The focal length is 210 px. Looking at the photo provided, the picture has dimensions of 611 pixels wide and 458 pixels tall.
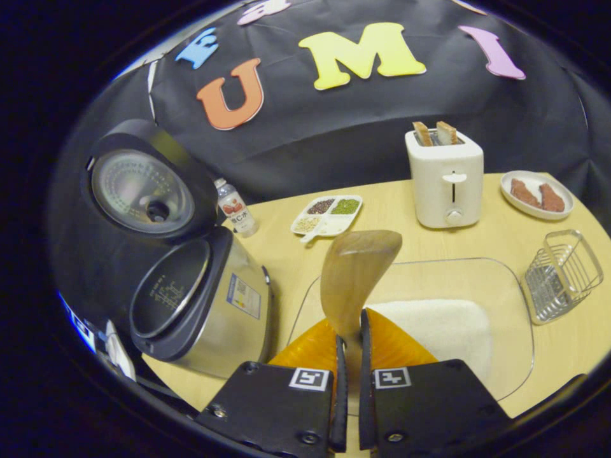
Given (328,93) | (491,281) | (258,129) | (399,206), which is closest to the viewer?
(491,281)

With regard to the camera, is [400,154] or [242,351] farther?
[400,154]

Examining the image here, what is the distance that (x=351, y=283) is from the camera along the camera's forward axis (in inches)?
3.39

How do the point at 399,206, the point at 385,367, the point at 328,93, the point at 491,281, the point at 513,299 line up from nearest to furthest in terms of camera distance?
the point at 385,367
the point at 513,299
the point at 491,281
the point at 399,206
the point at 328,93

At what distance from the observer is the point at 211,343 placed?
16.8 centimetres

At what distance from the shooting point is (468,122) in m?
0.398

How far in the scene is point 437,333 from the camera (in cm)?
18.6

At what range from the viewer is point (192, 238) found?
0.949ft

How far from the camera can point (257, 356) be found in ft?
0.691

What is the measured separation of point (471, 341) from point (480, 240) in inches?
8.27

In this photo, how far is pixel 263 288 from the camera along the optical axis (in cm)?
29.6

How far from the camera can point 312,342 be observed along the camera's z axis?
97 millimetres

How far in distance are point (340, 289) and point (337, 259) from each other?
1.7cm

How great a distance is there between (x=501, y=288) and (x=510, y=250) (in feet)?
0.306

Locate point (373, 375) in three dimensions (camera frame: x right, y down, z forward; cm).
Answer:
(2.3, 6.5, 5.7)

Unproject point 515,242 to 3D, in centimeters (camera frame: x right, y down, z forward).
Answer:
(35.8, 2.4, 21.4)

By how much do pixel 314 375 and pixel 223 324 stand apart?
0.171m

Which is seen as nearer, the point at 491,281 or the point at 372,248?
the point at 372,248

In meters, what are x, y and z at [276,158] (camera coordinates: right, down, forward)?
(-0.114, -0.286, 0.705)

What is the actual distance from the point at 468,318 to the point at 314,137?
673 millimetres

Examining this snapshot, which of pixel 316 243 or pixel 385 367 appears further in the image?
pixel 316 243

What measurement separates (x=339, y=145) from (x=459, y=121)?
1.341 feet

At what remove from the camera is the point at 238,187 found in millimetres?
828
